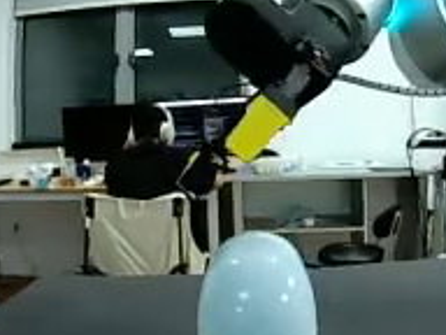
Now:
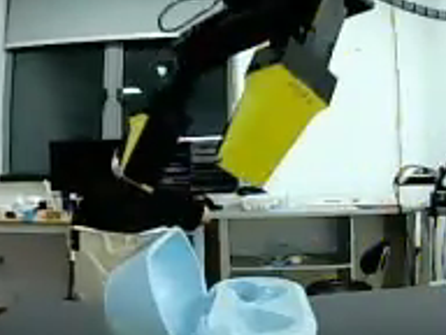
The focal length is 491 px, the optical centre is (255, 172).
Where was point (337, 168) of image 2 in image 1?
[350, 129]
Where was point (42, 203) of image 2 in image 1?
[56, 170]
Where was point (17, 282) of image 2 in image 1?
[33, 248]
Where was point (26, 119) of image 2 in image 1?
[38, 85]
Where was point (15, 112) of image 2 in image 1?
[26, 80]
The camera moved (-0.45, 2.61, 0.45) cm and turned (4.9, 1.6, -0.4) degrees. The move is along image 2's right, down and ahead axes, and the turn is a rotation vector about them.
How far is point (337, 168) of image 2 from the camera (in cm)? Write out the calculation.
Match in image 1: (350, 129)
Lens distortion: small
With the camera's turn undone = (350, 129) rotated by (-4.9, -1.6, 0.4) degrees = (336, 172)
Disparity in y = 172 - 168 = 4 px, too small to triangulate
Estimated depth ≈ 294.0 cm
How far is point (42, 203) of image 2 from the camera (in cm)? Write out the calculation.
Match in image 1: (56, 170)
Lens distortion: too large to triangulate
Estimated depth ≈ 235.6 cm
